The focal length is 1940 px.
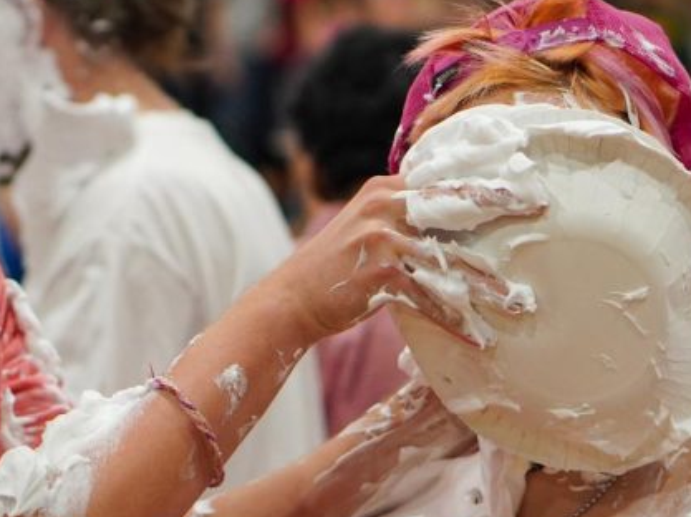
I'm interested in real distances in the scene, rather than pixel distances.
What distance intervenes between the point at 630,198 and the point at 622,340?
0.13 meters

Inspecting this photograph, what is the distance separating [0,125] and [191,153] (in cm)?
42

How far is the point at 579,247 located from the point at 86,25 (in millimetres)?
1868

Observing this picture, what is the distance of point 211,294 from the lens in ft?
10.5

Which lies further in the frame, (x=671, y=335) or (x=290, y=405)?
(x=290, y=405)

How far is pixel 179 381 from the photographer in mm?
1745

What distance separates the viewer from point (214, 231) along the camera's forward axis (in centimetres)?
324

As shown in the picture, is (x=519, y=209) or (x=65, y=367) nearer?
(x=519, y=209)

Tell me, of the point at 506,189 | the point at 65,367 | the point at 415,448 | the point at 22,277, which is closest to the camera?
the point at 506,189

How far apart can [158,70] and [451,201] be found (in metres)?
1.89

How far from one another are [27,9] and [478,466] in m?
1.71

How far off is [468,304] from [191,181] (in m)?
1.53

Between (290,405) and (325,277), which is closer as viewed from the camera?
(325,277)

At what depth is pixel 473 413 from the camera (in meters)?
1.86

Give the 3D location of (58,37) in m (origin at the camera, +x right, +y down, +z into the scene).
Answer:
(-0.52, -0.40, 3.47)

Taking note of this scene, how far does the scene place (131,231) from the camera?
10.5ft

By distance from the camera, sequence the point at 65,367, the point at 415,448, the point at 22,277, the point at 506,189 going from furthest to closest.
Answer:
the point at 22,277
the point at 65,367
the point at 415,448
the point at 506,189

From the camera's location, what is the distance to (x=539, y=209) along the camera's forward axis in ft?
5.76

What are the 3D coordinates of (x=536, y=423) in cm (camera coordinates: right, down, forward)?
(18, 16, 185)

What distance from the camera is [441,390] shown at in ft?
6.11

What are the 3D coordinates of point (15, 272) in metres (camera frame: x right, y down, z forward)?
(-0.71, 0.03, 4.16)

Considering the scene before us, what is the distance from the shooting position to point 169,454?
1716 millimetres

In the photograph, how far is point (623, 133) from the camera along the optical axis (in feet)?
5.86
